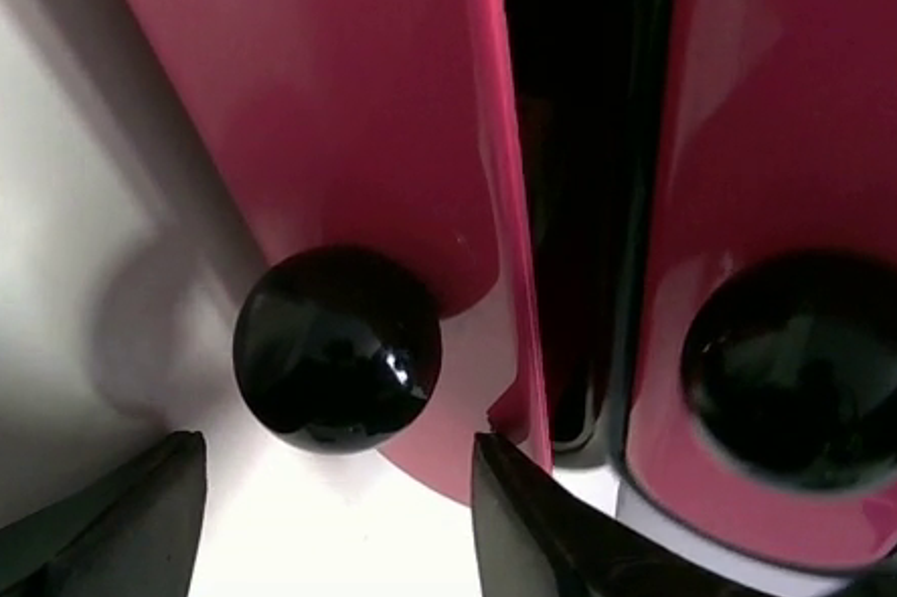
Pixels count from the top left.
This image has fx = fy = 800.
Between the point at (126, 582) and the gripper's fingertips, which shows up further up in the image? the gripper's fingertips
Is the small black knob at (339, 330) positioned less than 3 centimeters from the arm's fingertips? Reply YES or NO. NO
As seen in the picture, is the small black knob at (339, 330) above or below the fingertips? above
